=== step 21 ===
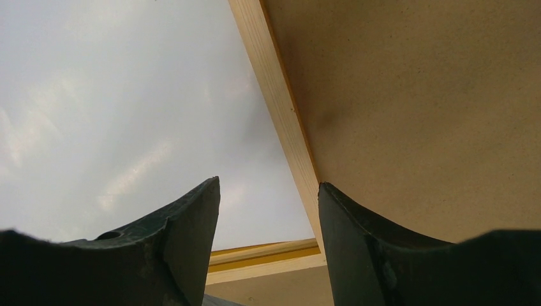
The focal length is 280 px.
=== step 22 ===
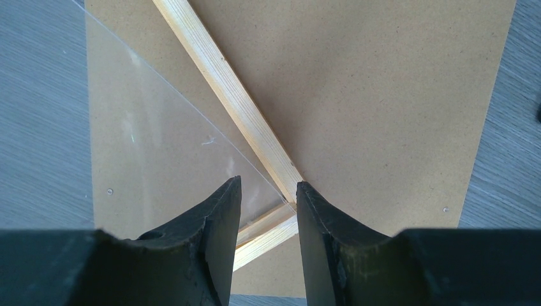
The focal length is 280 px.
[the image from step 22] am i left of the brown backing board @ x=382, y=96 yes
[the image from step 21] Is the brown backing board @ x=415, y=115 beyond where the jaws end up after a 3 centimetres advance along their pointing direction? yes
